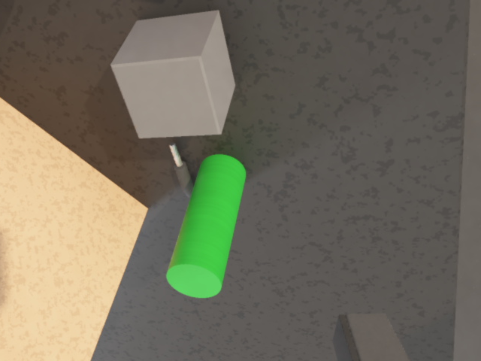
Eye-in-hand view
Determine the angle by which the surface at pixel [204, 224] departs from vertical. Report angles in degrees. 0
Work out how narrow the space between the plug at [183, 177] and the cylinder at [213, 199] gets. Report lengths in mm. 7
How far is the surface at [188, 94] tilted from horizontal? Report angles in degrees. 0
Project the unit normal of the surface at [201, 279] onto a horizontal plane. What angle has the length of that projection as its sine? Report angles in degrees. 0
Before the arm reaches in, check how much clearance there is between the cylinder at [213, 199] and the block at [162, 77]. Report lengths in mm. 52
